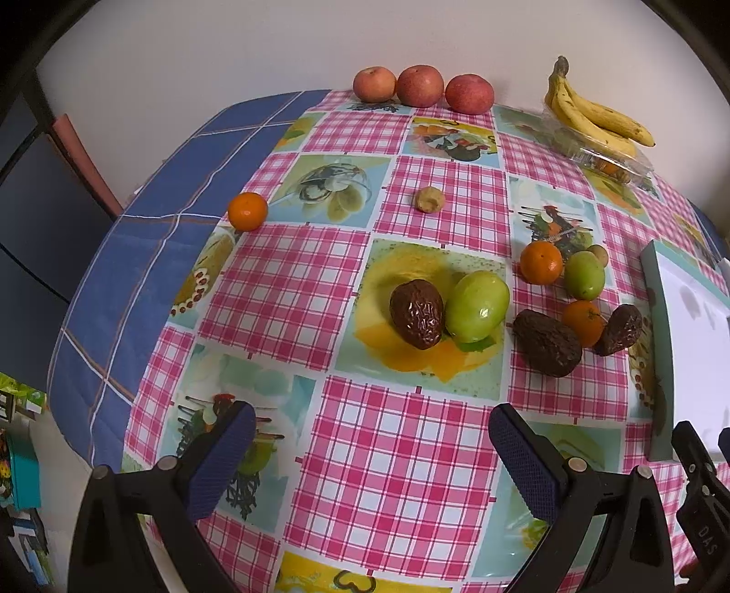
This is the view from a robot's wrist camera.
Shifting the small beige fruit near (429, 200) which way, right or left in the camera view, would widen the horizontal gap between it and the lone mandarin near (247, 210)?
right
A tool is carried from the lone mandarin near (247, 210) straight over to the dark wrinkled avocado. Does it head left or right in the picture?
right
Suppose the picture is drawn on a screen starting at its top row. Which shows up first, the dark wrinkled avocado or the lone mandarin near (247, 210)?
the lone mandarin
